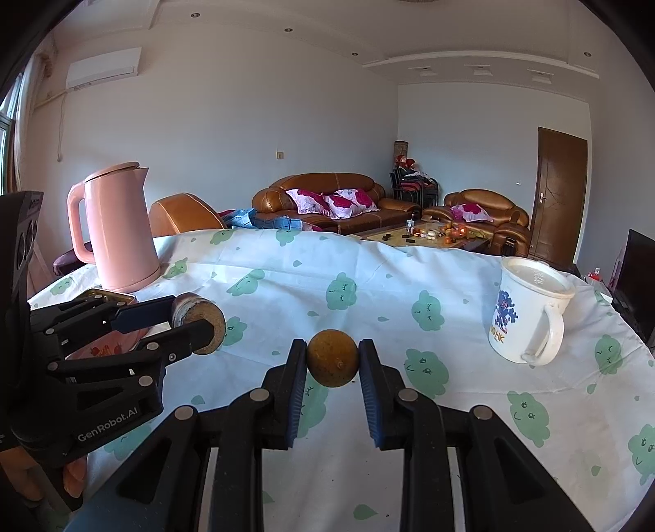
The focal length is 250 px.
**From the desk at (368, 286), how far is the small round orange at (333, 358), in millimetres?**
About 251mm.

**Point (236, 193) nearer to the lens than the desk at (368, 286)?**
No

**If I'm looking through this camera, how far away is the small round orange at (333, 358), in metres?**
Around 0.107m.

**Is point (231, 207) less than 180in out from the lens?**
Yes

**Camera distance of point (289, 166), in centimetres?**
Maybe 282.1cm.

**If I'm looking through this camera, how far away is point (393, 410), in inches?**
2.9in or so.

